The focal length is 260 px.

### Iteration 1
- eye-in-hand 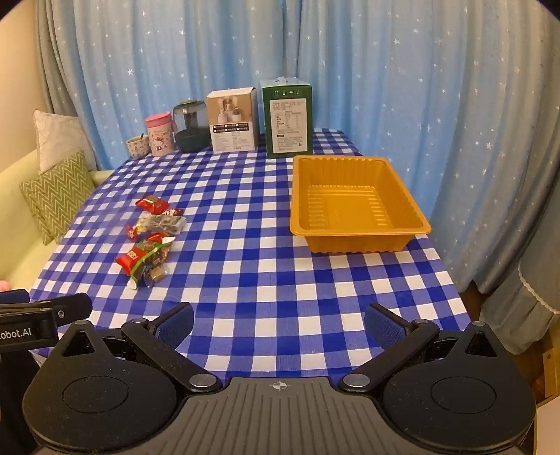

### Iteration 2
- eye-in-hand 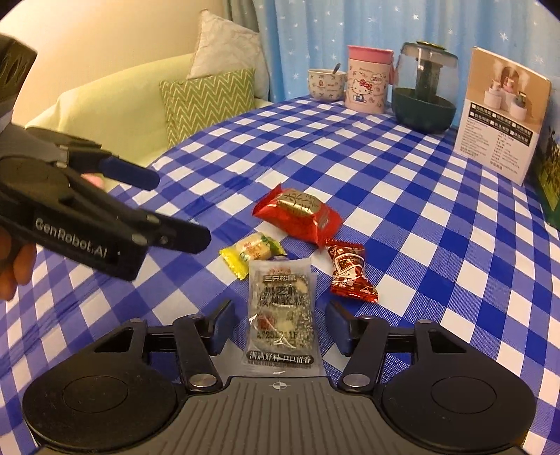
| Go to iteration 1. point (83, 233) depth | 49.3cm |
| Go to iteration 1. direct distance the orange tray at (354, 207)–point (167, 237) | 36.1cm |

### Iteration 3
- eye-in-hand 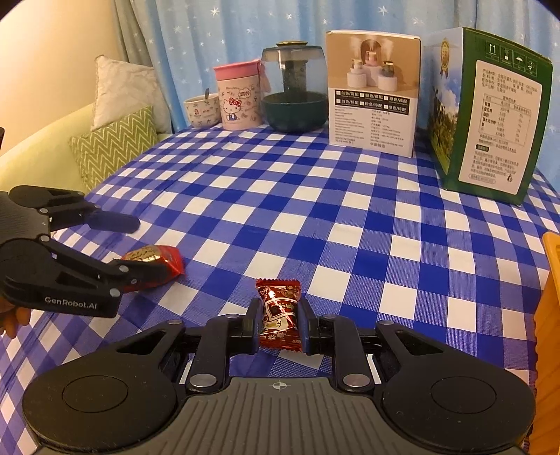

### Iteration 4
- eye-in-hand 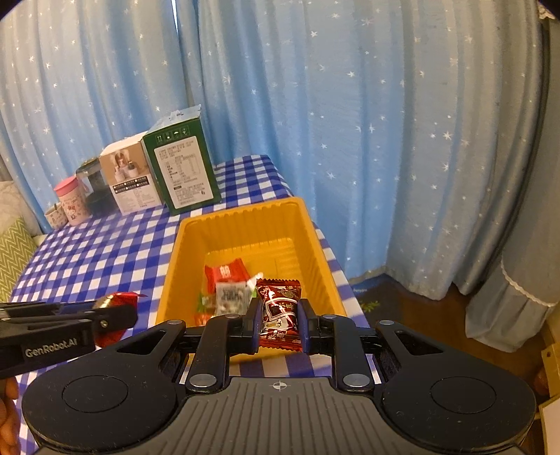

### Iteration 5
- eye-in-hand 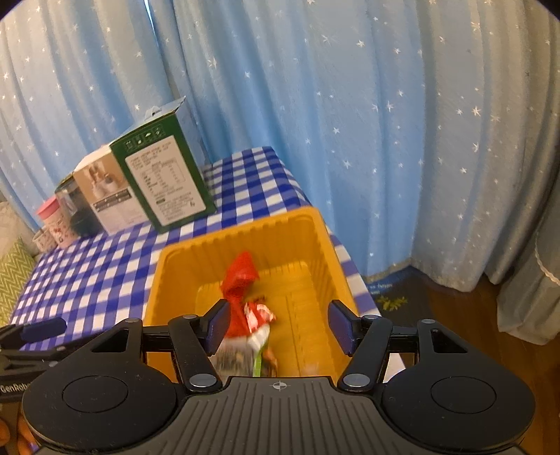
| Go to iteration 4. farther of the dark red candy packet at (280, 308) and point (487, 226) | Point (487, 226) |

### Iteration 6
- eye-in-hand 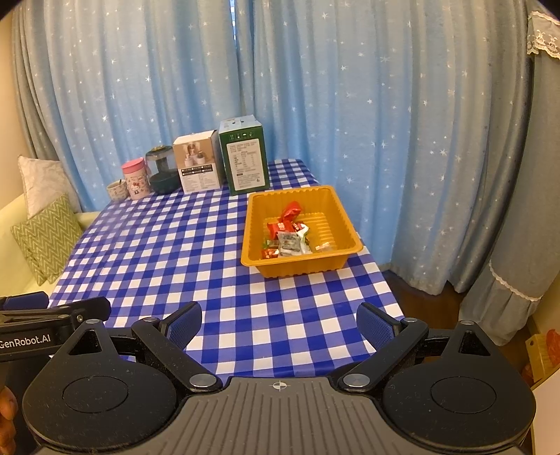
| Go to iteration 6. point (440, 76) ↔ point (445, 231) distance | 69.8cm |
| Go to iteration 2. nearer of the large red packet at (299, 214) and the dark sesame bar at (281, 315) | The dark sesame bar |
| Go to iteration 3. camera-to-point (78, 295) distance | 11.1cm |
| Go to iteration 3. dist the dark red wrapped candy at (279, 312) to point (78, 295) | 11.2cm |
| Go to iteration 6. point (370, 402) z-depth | 4.8cm |
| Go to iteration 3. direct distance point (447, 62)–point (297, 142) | 26.1cm |
